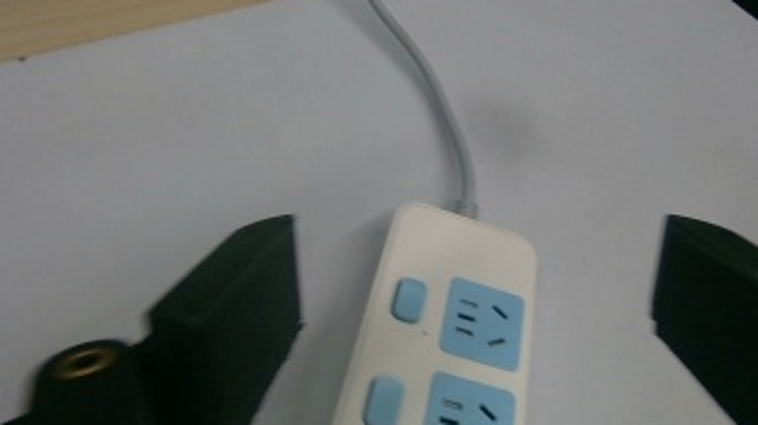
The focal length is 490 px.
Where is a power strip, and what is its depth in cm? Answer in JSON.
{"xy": [428, 423], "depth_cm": 17.6}
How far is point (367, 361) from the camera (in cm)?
18.2
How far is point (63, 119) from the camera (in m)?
0.233
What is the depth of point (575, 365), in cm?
23.7
